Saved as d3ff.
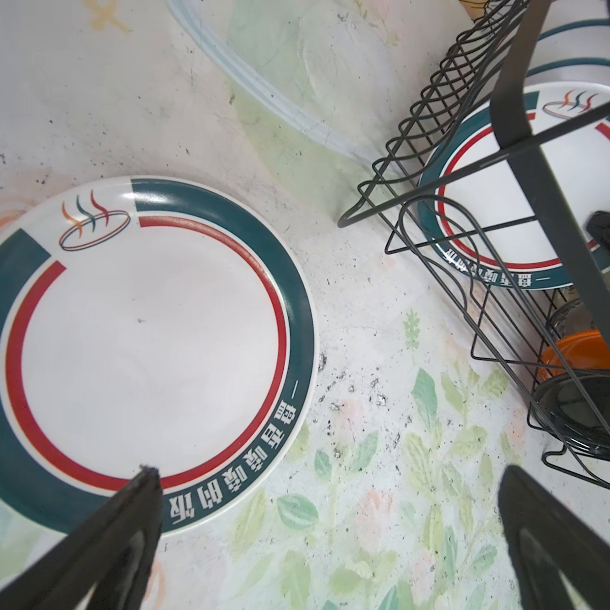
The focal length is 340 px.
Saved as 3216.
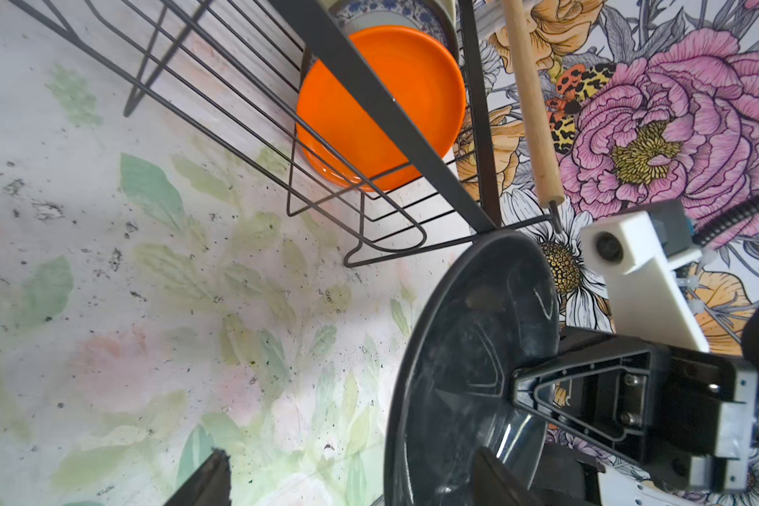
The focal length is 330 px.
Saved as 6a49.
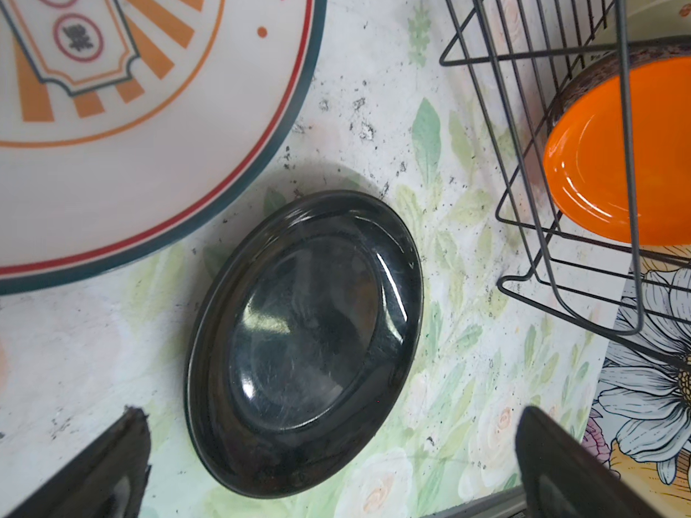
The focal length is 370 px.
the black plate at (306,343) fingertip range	4 inches.
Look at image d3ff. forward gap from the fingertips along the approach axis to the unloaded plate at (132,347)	4 inches.
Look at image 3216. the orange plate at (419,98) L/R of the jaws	Right.
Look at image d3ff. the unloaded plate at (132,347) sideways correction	Left: 4 inches.
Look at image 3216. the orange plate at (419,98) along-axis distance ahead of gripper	10 inches.
